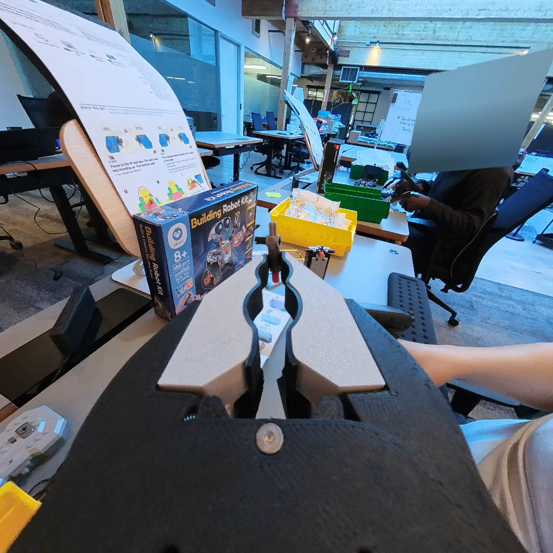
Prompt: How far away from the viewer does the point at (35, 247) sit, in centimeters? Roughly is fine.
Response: 188 centimeters

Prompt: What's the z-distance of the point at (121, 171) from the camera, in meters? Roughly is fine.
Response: 0.41 meters

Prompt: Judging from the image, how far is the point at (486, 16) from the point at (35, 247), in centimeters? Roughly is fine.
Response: 724 centimeters

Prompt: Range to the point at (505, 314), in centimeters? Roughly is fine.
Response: 178 centimeters

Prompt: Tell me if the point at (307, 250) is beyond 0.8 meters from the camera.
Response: no

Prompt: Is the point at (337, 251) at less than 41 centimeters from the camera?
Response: no

